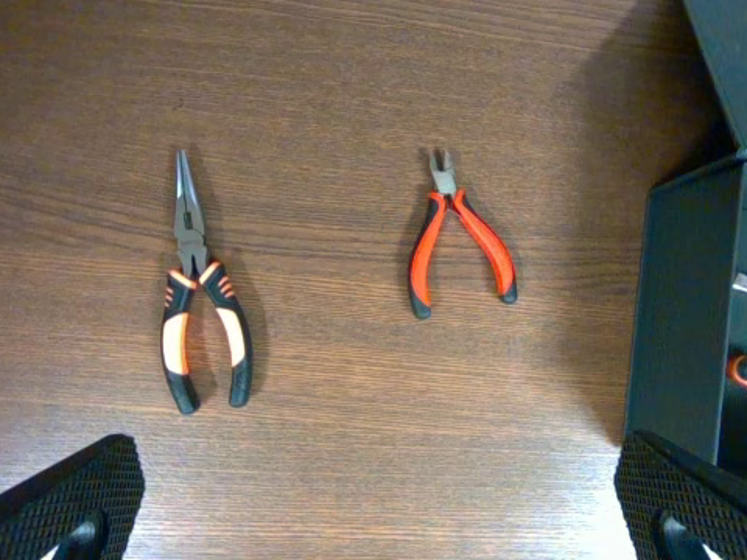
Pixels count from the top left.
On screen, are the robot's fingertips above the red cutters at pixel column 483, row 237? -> no
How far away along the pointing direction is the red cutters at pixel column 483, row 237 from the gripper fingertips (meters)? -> 0.237 meters
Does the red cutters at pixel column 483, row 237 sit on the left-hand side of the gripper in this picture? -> no
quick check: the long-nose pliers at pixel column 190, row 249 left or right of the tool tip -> left
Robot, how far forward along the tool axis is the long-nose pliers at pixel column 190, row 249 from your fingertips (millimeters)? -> 220 millimeters
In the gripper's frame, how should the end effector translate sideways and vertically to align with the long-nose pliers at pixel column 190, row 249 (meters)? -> 0.119 meters to the left and 0.049 meters down
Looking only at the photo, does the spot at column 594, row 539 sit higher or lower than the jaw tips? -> lower
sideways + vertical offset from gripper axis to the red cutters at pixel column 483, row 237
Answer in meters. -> 0.066 meters to the right and 0.047 meters down
